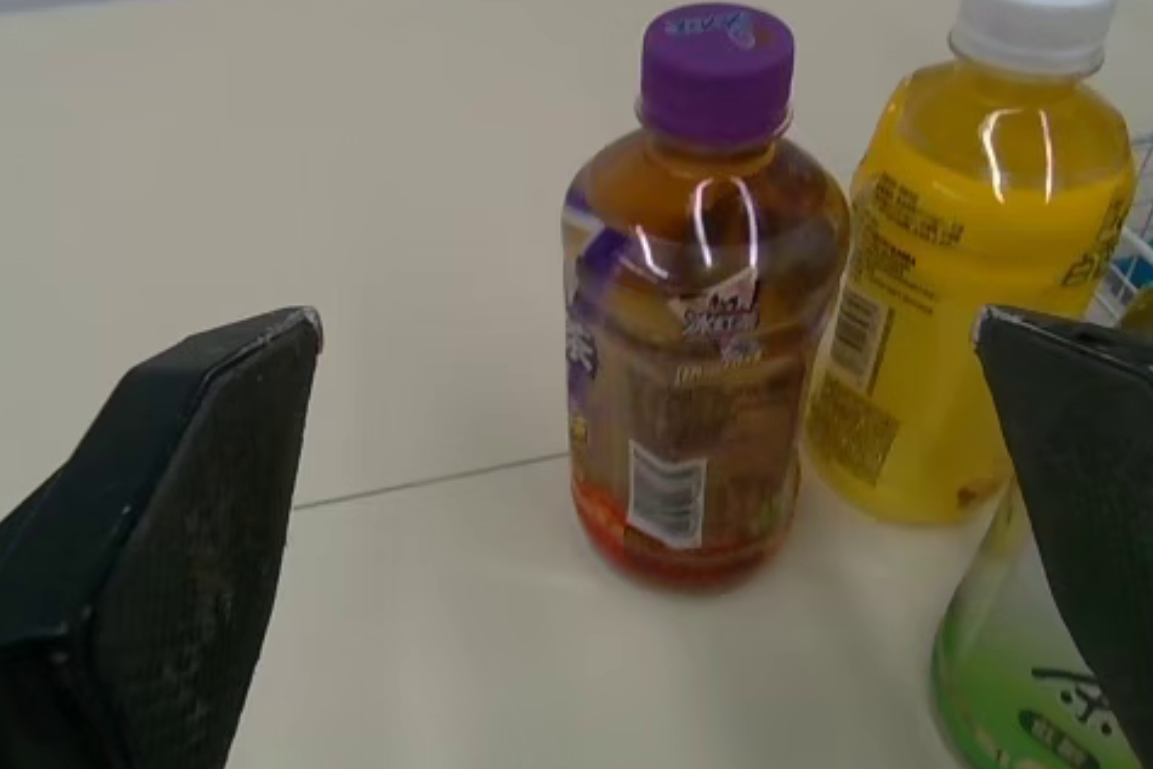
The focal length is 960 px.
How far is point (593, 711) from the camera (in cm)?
24.6
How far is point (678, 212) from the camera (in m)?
0.196
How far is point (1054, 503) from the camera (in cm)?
8.7
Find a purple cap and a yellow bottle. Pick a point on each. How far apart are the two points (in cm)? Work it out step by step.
Purple cap: pixel (714, 57), depth ≈ 18.0 cm
Yellow bottle: pixel (994, 183), depth ≈ 20.2 cm
Gap across the image ≈ 6.7 cm
Depth gap = 20.2 − 18.0 = 2.2 cm
Total distance = √(gap across the image² + depth gap²) = √(6.7² + 2.2²) = 7.1 cm
